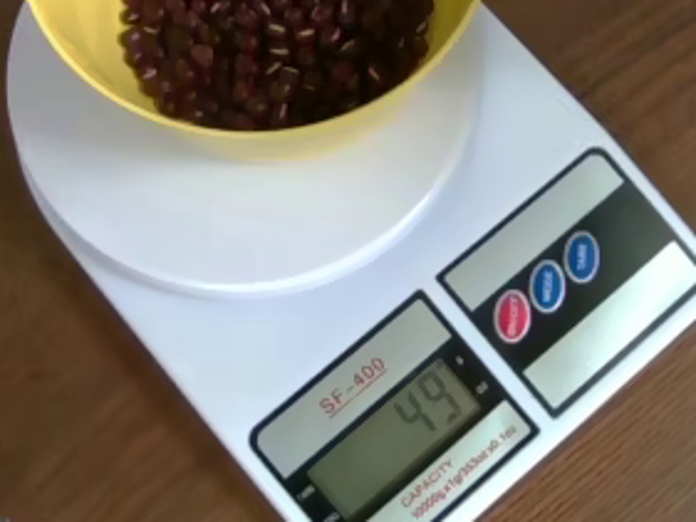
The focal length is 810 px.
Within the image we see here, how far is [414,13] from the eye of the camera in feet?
0.78

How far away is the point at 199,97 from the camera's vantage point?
0.772 ft

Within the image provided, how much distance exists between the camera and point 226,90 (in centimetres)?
23.4

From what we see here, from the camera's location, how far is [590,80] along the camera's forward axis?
0.922 feet

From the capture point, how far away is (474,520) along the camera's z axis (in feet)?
0.81

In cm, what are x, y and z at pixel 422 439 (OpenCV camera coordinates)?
(2.2, 5.3, 23.5)

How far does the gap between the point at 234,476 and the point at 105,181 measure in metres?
0.10

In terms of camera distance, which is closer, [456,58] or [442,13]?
[442,13]

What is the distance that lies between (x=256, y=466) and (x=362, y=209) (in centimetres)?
8.1

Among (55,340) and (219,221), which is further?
(55,340)

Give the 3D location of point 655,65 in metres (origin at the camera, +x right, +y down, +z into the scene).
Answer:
(0.109, -0.069, 0.282)

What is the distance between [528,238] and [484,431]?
0.198ft

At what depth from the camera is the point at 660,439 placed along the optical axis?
24.9cm

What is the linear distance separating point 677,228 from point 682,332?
35 mm

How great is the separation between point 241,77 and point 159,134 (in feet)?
0.10

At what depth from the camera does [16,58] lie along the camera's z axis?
0.25 metres

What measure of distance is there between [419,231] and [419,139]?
0.090ft

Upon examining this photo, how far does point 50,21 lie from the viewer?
0.20 meters

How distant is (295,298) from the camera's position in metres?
0.24

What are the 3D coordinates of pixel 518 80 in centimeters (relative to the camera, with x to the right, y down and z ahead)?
(5.5, -5.8, 25.7)
